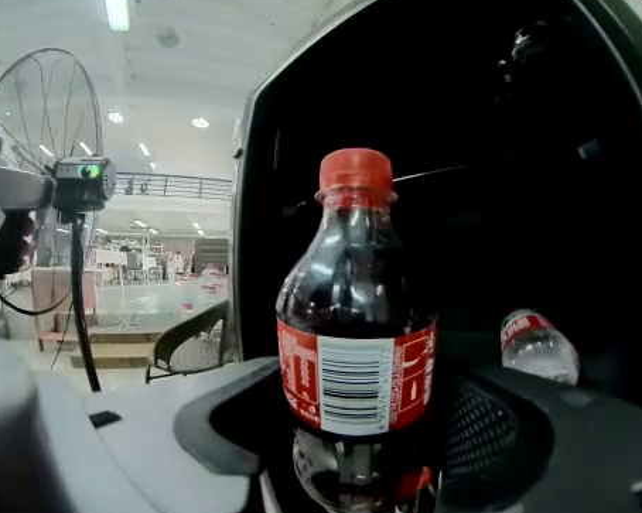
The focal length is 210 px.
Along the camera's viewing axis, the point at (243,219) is 246 millimeters out.
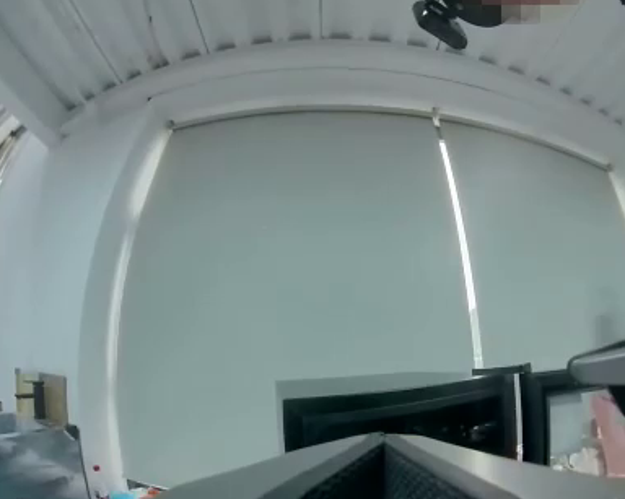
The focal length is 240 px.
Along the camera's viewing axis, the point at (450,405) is 264 millimeters out.
